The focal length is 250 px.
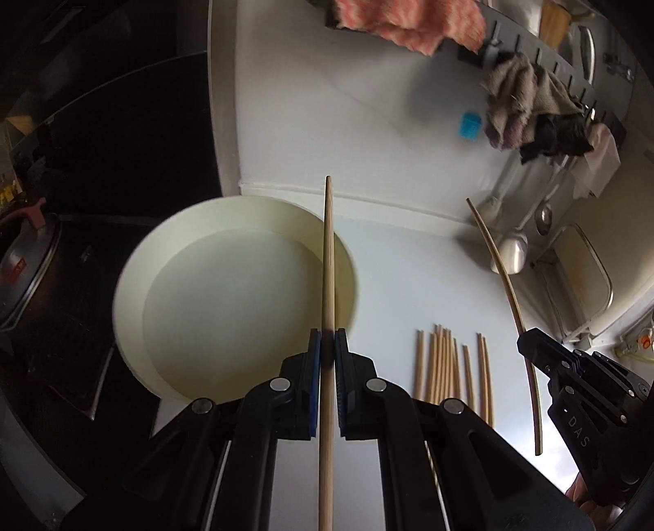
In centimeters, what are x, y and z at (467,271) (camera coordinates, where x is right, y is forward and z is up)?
(26.1, 41.3, 0.2)

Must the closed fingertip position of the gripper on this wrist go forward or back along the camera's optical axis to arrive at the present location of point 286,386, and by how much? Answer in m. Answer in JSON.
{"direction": "back", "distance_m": 0.057}

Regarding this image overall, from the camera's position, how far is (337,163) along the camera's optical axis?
392mm

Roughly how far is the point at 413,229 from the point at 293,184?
242 millimetres

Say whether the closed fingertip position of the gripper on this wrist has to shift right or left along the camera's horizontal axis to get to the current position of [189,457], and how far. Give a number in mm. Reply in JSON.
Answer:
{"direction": "left", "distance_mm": 33}

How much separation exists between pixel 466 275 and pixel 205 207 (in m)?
0.45

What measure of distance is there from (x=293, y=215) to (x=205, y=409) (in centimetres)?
30.9

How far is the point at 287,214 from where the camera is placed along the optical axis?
1.139 ft

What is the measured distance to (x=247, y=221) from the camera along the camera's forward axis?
14.34 inches

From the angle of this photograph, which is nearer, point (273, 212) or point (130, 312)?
point (130, 312)

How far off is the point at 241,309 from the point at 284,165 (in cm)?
25.6

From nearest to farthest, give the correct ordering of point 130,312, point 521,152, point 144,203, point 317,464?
point 317,464, point 130,312, point 521,152, point 144,203

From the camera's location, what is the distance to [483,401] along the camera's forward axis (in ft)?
0.86

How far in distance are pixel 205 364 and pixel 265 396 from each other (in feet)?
0.71

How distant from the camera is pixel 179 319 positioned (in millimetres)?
268

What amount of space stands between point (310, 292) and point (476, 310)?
27.6 centimetres

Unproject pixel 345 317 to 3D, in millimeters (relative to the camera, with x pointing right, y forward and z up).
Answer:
(20, 263, -48)

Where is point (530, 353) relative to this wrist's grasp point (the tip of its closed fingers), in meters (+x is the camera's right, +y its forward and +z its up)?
(0.149, 0.001, -0.024)

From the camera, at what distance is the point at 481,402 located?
26.3 cm

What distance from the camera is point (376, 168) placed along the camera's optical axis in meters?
0.39

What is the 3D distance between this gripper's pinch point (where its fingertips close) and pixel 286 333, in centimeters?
16.0

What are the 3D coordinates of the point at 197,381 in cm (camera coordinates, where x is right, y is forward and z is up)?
(-13.8, 22.6, -11.7)

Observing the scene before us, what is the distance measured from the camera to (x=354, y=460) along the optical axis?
21.6 cm

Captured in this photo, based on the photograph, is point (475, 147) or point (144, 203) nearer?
point (475, 147)

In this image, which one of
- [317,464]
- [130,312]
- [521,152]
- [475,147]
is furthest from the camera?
[475,147]

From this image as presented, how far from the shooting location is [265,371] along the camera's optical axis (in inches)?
9.74

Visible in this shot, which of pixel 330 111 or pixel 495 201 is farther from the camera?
pixel 495 201
